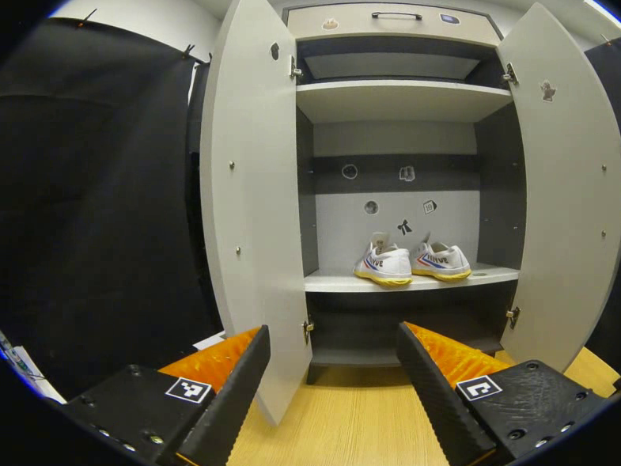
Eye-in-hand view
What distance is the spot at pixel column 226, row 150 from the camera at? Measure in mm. 223 millimeters.
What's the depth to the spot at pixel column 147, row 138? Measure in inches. 27 inches.
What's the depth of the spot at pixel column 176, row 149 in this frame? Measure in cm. 83 centimeters.
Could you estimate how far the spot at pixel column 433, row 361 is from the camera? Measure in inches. 4 inches.
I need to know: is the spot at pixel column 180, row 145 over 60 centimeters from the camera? Yes.
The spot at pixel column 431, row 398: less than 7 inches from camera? Yes.
